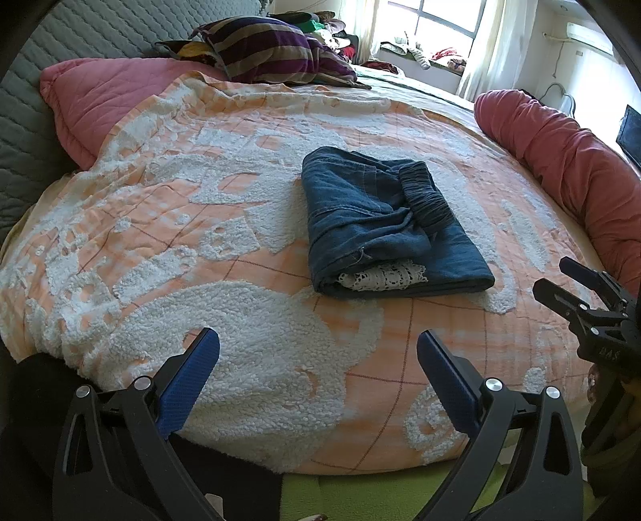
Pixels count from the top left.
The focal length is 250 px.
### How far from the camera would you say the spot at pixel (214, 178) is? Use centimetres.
29.3 cm

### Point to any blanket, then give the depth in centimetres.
(168, 249), 20.7 cm

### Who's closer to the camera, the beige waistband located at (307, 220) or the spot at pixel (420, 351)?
beige waistband not found

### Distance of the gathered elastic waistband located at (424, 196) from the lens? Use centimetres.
21.0 cm

